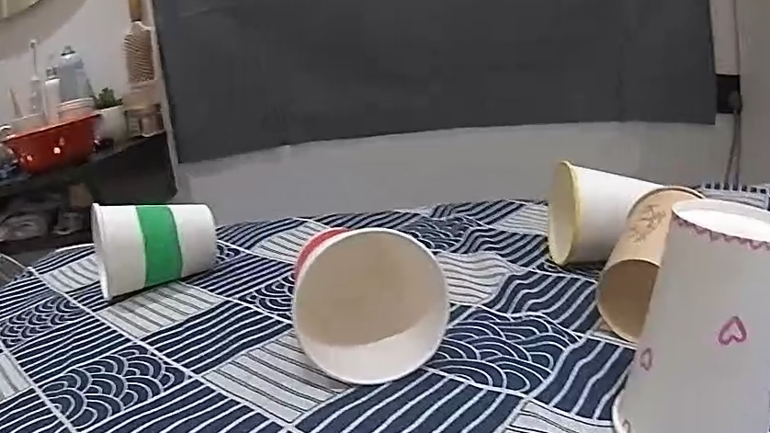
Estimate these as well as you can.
**Question:** If I add a logo on one half, which half makes it overlap the green-banded cup at x=153, y=249, left or right?
**Answer:** left

**Question:** Is the green-banded cup at x=153, y=249 more or less of a hazard to an arm working on the left side of the view than to one on the right?
**Answer:** more

